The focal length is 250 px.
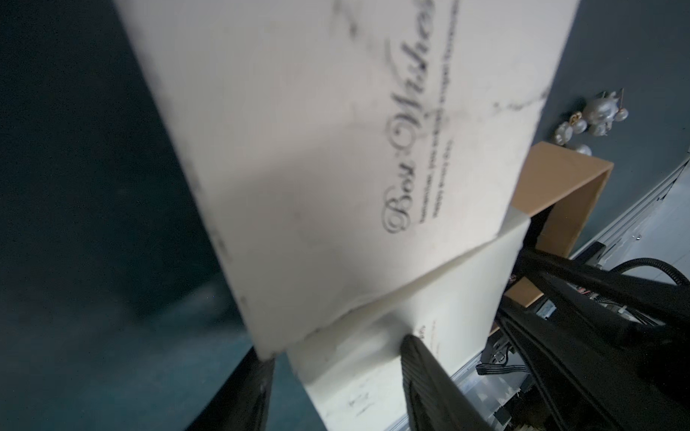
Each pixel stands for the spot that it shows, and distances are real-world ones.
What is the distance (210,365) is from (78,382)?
0.133ft

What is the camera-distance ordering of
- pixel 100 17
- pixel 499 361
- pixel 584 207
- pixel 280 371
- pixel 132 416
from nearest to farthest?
pixel 100 17 → pixel 132 416 → pixel 280 371 → pixel 584 207 → pixel 499 361

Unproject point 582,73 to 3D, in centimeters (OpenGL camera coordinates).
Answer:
(12.7, 7.1, -13.5)

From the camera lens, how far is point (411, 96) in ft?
0.15

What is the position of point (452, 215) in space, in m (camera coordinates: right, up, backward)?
(0.029, 0.000, -0.068)

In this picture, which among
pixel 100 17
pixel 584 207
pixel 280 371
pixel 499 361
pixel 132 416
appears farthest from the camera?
pixel 499 361

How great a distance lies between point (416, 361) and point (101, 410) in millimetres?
115

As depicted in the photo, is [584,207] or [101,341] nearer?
[101,341]

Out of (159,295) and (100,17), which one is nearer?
(100,17)

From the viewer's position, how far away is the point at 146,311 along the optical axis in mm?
83

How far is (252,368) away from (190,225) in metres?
0.04

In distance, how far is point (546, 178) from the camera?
0.14m

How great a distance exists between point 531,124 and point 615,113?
0.524ft

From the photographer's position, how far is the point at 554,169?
14.5 cm

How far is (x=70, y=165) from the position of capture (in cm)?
5.7

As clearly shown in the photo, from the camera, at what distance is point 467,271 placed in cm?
8.5

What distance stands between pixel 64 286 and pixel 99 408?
2.14 inches

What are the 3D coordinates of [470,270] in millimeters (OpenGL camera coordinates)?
(42, -17, -85)

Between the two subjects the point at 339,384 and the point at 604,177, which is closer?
the point at 339,384

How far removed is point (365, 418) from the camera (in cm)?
10.4

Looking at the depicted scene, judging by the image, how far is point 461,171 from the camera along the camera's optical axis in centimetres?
6.1

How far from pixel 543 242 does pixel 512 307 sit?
0.06 m

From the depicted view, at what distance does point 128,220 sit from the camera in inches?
2.70
